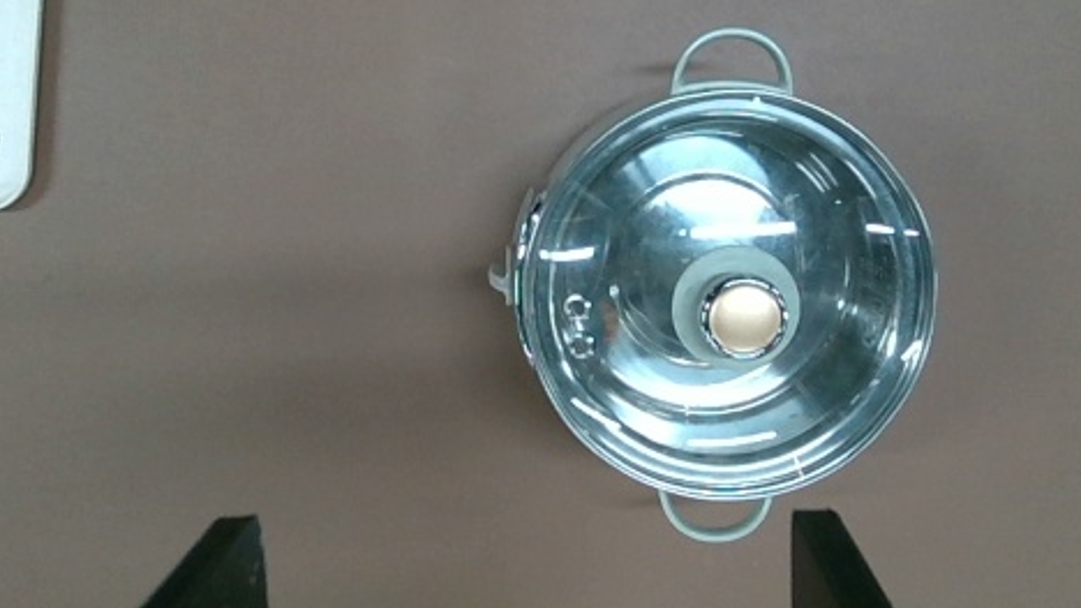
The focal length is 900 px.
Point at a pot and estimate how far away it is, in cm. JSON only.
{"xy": [735, 306], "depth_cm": 46.6}
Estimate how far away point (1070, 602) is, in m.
0.67
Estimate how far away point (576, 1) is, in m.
0.63
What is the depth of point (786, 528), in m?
0.66
